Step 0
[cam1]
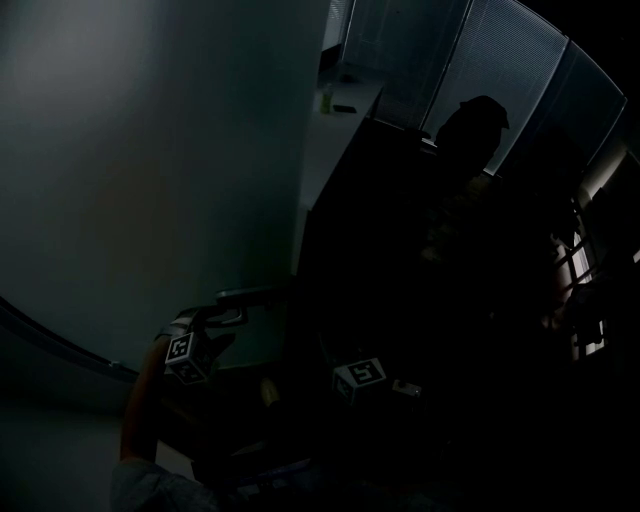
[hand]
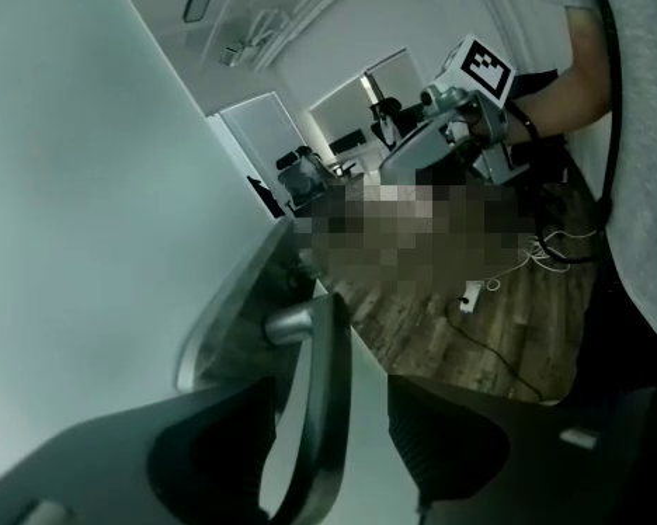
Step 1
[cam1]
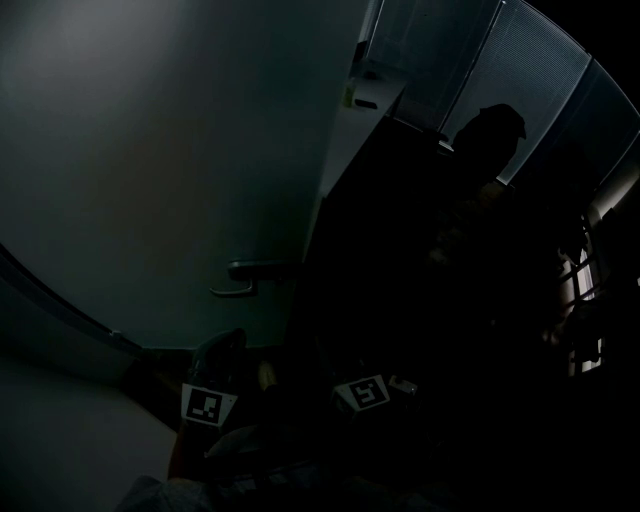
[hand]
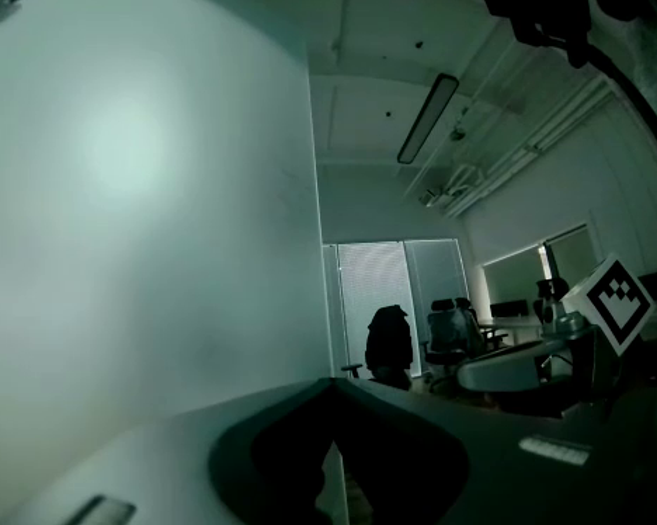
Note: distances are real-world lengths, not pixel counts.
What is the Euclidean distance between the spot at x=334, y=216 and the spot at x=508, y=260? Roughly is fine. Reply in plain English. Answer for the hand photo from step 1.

~297cm

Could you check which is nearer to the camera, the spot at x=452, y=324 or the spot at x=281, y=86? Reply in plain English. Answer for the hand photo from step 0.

Should be the spot at x=452, y=324.

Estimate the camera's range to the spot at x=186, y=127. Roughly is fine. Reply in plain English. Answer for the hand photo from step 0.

Looks like 15cm.

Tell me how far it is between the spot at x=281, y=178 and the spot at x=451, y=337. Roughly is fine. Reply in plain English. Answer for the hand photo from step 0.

Roughly 290cm.

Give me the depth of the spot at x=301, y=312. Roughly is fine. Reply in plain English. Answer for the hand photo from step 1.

The camera is 31cm from the spot at x=301, y=312.

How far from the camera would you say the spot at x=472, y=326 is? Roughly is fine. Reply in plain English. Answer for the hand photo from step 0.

97cm, roughly.

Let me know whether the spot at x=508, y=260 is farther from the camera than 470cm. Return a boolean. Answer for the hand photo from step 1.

False

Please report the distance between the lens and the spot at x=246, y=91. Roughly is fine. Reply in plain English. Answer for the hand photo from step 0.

Maybe 278cm.

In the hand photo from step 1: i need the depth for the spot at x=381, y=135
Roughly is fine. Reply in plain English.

Estimated at 296cm.

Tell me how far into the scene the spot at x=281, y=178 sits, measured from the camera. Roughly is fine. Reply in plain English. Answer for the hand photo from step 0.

The depth is 297cm.

